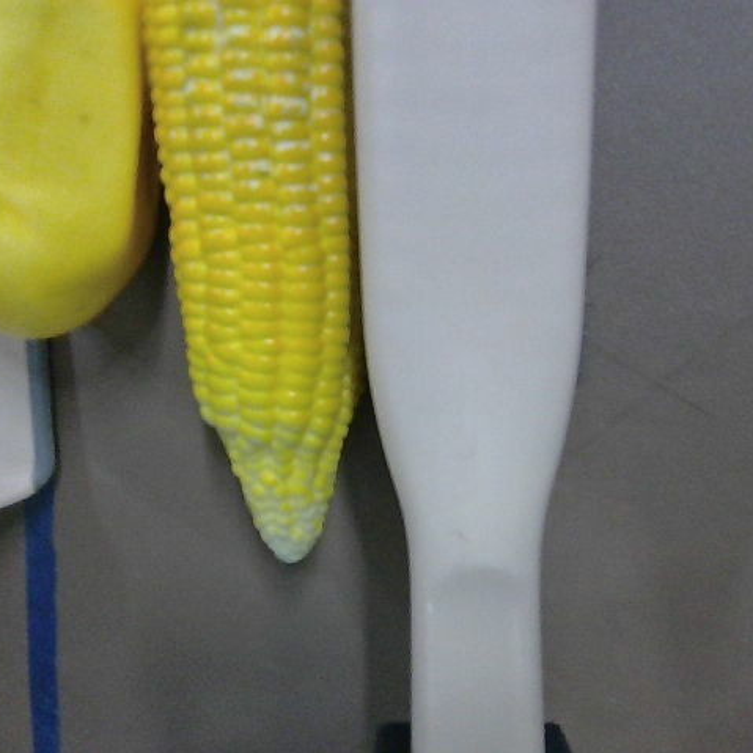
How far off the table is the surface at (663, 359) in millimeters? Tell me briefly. Its height is 0 mm.
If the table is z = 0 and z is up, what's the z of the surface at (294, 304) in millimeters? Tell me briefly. It's 39 mm up.
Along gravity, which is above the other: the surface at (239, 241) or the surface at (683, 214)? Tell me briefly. It's the surface at (239, 241).
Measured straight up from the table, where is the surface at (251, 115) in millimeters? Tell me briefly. It's 42 mm up.
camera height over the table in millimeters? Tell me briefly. The camera is at 178 mm.
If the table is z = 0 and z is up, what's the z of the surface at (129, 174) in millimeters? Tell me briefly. Its height is 33 mm.
